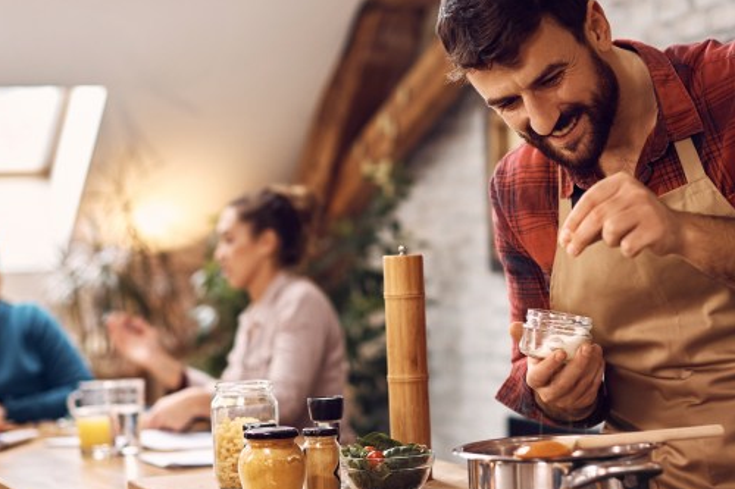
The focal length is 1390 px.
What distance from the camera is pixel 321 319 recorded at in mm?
4104

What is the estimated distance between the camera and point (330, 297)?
6.66 m

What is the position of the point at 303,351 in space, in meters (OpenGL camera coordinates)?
(-0.18, -0.31, -4.02)

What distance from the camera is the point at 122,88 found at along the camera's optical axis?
6.74 m

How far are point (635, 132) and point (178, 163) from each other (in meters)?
5.19

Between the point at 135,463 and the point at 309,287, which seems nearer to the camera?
the point at 135,463

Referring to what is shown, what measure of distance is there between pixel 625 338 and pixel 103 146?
518 centimetres

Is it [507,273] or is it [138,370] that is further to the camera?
[138,370]

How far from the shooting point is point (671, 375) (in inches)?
83.7

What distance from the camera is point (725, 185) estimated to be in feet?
6.90

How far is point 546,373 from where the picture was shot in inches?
77.0

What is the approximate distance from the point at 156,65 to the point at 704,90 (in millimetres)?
4900

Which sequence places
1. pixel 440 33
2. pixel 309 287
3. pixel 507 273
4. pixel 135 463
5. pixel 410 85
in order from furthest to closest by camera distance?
1. pixel 410 85
2. pixel 309 287
3. pixel 135 463
4. pixel 507 273
5. pixel 440 33

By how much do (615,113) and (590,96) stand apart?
0.10 m

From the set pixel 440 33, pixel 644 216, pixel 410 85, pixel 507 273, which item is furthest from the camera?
pixel 410 85

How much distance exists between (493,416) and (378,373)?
582 millimetres

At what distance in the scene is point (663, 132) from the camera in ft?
6.94

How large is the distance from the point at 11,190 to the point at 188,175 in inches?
42.4

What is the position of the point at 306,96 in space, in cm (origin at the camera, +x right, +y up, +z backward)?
(-32, 77, -722)

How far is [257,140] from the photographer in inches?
288

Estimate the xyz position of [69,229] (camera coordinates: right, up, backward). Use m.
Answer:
(-1.59, 0.08, -7.47)

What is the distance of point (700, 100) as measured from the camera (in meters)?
2.11

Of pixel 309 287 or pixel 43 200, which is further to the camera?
pixel 43 200
